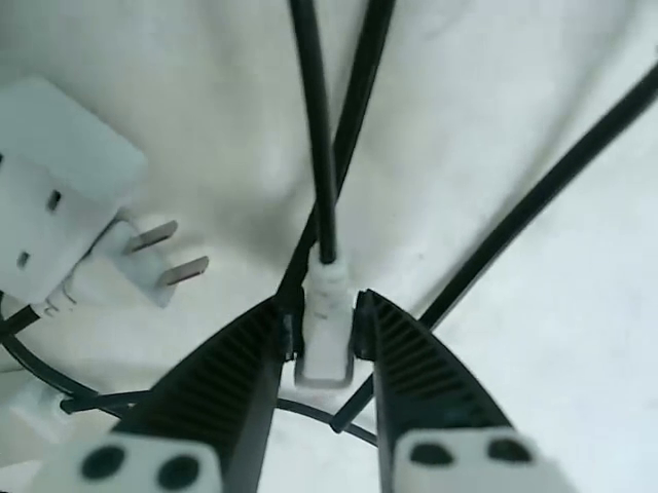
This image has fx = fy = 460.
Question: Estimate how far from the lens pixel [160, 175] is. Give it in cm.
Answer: About 11.0 centimetres.

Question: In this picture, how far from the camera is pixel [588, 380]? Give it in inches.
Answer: About 5.6 inches.

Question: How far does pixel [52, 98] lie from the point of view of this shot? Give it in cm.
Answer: About 9.4 centimetres.

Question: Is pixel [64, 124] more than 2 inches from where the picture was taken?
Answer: Yes.

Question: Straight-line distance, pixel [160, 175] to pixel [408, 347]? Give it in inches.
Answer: About 2.8 inches.

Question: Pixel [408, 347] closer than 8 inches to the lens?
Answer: Yes.

